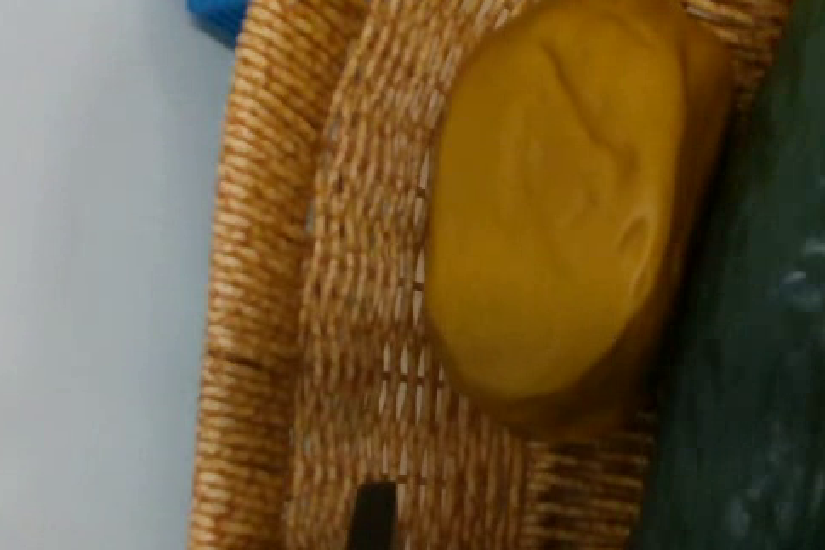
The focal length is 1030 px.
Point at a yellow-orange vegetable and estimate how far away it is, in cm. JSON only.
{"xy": [563, 196], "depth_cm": 18.6}
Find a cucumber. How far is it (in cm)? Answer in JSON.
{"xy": [802, 324], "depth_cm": 17.5}
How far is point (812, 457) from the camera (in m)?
0.17
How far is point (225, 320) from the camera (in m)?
0.19
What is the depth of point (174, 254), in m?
0.41
